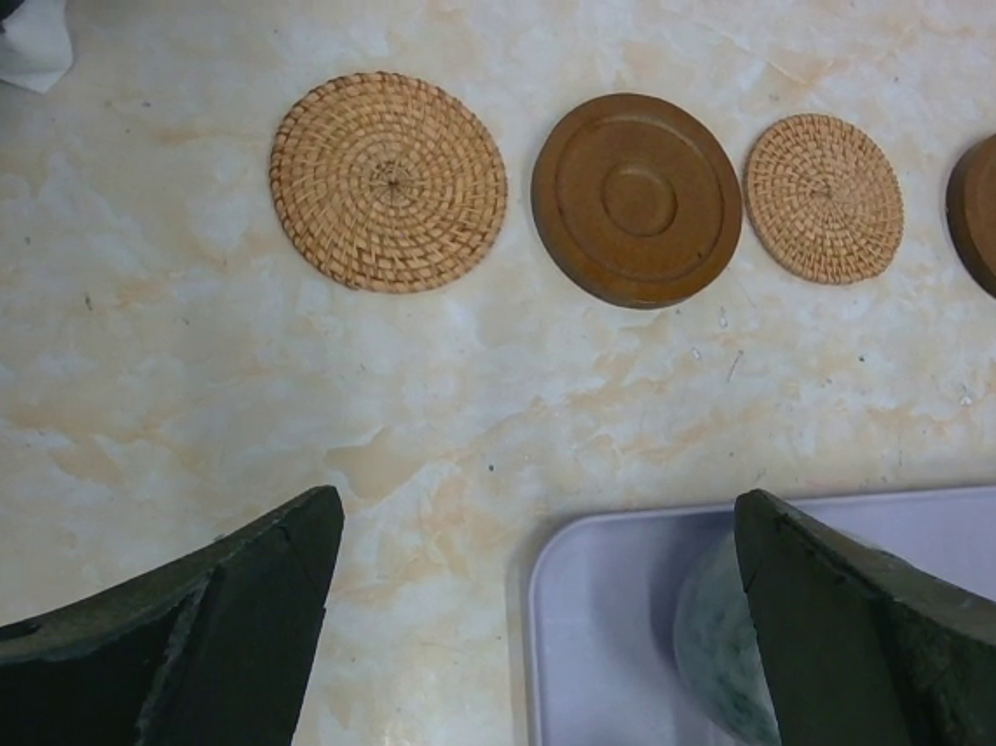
(1) Which side of the brown disc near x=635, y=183 are the gripper jaws on in the image, right or left?
Solution: left
(2) To avoid a collision with the woven coaster near x=388, y=173, should the gripper sidestep left or right?
Solution: right
(3) do the fingertips overshoot the woven coaster near x=388, y=173 when the gripper goes 10 centimetres forward? Write 1 for yes and 0 for no.
Solution: 0
